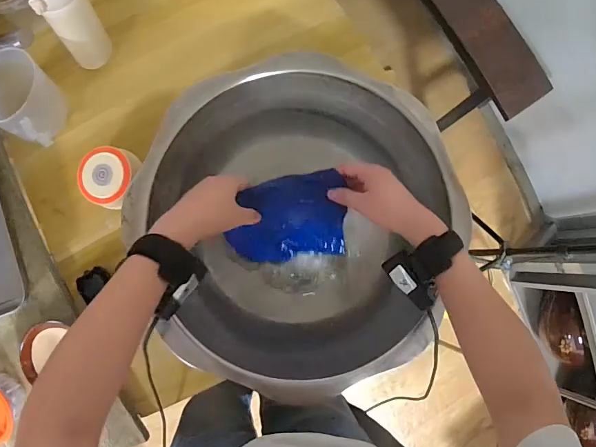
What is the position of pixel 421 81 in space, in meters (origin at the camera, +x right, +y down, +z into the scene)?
(0.445, -0.486, 1.392)

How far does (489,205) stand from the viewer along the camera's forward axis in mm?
1430

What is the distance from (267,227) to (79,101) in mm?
361

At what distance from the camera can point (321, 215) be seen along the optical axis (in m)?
0.521

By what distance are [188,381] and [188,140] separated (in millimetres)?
346

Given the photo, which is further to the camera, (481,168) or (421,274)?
(481,168)

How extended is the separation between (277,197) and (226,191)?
7.2 cm

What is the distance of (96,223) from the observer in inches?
22.53

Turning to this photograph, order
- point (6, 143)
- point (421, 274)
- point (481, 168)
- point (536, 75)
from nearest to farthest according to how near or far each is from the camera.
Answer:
point (421, 274) < point (6, 143) < point (536, 75) < point (481, 168)

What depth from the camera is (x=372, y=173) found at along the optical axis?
1.527 ft

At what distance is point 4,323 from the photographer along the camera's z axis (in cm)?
50.8

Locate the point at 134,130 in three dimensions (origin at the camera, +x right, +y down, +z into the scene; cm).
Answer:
(-24.5, -14.0, 59.6)

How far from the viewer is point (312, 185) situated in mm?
479

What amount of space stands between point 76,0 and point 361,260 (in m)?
0.524

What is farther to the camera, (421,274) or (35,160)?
(35,160)

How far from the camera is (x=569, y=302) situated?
116.4cm

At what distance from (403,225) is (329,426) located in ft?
1.066

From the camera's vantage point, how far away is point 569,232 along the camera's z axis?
1.283m

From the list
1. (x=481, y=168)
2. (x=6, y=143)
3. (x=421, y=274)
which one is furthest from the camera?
(x=481, y=168)

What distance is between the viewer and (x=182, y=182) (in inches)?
21.56

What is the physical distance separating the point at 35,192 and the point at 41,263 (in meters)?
0.111

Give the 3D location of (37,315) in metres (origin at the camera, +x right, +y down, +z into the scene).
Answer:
(-0.368, 0.140, 0.519)
